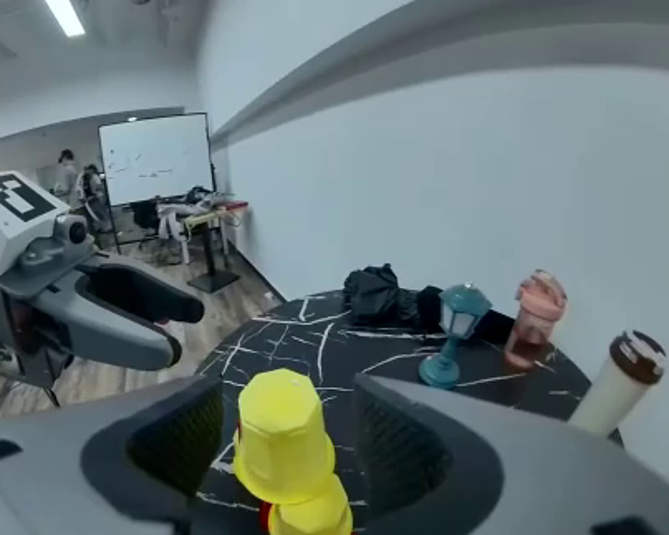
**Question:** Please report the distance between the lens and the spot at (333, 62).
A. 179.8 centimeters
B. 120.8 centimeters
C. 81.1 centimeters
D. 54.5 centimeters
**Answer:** C. 81.1 centimeters

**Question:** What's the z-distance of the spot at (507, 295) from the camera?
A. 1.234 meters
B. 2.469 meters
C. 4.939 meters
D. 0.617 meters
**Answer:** D. 0.617 meters

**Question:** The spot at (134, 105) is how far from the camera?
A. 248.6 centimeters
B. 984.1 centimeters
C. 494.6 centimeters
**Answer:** A. 248.6 centimeters

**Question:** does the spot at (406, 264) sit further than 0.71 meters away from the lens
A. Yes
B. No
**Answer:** A. Yes

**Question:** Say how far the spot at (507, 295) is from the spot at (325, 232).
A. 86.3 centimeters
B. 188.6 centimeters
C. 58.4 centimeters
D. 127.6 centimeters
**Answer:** A. 86.3 centimeters

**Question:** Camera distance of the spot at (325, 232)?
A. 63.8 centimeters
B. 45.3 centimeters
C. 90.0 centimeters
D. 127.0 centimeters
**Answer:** D. 127.0 centimeters

